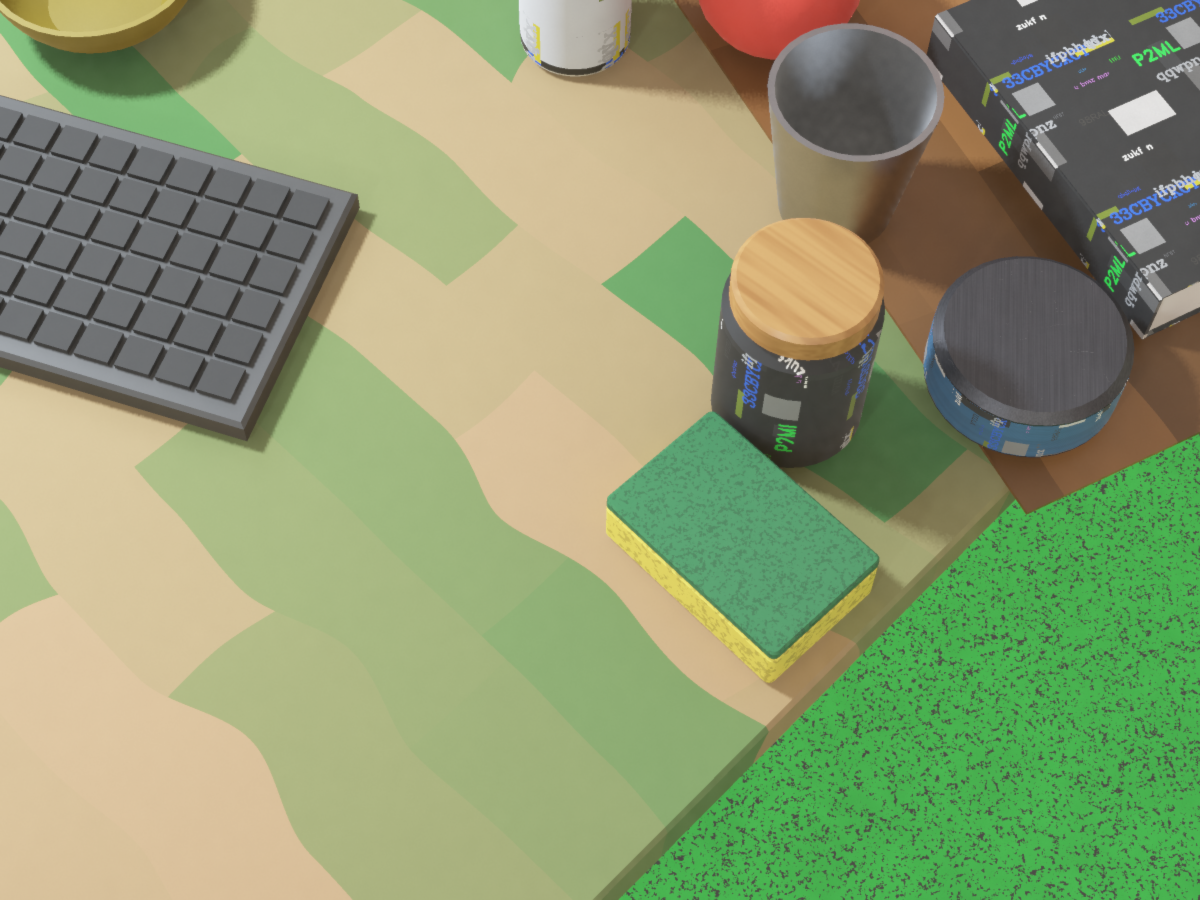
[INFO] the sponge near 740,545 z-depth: 80.9 cm
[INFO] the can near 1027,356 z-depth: 84.6 cm
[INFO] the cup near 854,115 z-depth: 91.4 cm
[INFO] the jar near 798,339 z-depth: 77.5 cm
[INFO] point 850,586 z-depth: 80.1 cm
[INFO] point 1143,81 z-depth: 92.4 cm
